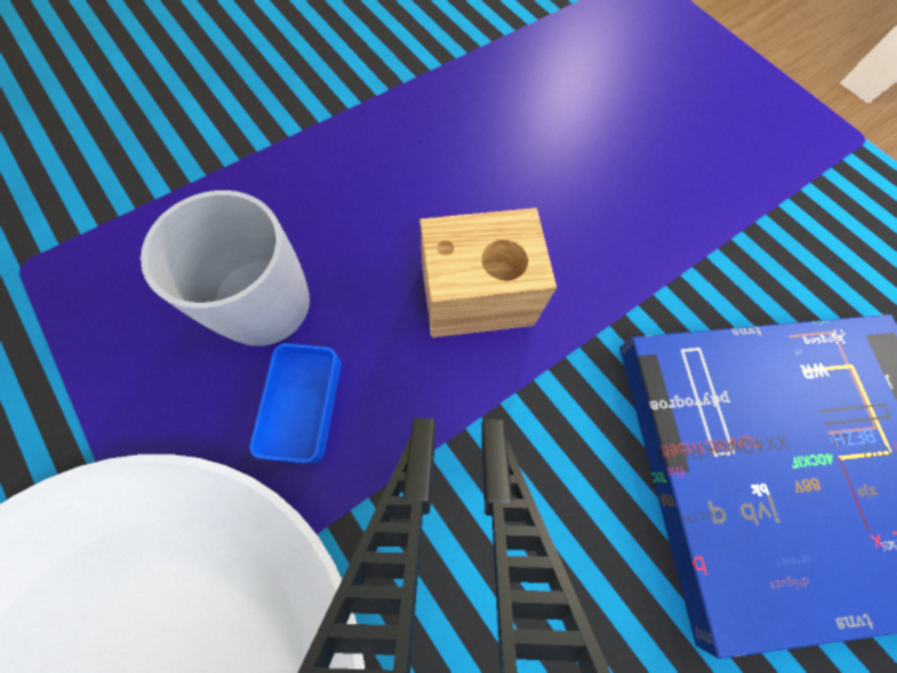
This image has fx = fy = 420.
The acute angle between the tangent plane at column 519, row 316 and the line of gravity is 0°.
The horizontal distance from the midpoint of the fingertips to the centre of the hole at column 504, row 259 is 0.10 m.
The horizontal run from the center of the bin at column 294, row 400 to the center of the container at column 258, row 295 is 0.07 m.
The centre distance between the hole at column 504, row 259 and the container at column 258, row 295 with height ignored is 0.15 m.
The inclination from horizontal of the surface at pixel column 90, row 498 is 36°.
